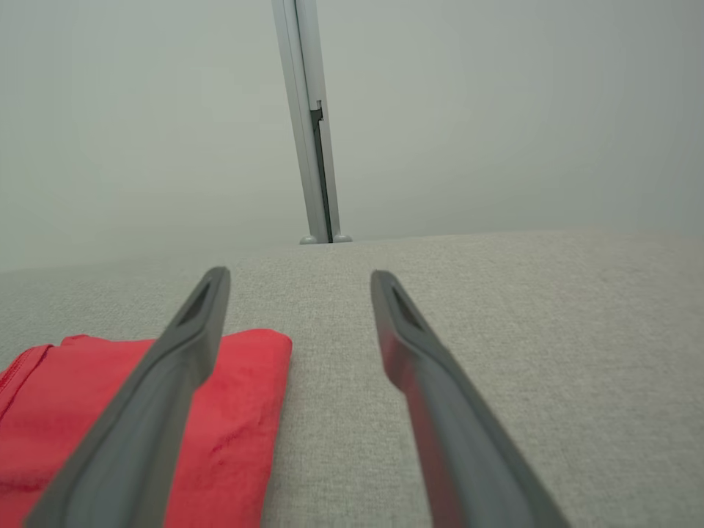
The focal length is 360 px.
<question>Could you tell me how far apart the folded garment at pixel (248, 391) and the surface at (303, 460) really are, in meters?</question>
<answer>0.047 m</answer>
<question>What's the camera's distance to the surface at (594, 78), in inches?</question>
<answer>22.6 in</answer>
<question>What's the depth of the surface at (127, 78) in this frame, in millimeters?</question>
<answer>582 mm</answer>
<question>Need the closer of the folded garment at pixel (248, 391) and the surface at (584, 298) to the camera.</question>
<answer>The folded garment at pixel (248, 391)</answer>
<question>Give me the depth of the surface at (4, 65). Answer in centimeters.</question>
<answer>57.0 cm</answer>
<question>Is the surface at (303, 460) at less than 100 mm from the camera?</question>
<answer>No</answer>
